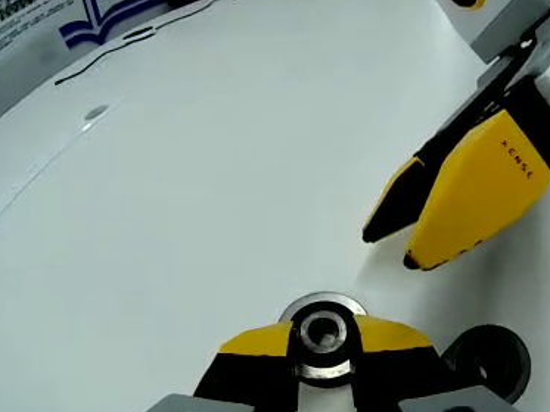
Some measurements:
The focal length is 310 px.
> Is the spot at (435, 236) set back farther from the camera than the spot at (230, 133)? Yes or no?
No.
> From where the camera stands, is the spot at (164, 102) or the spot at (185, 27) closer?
spot at (164, 102)
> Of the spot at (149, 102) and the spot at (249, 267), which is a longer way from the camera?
spot at (149, 102)
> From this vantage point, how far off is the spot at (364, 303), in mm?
148
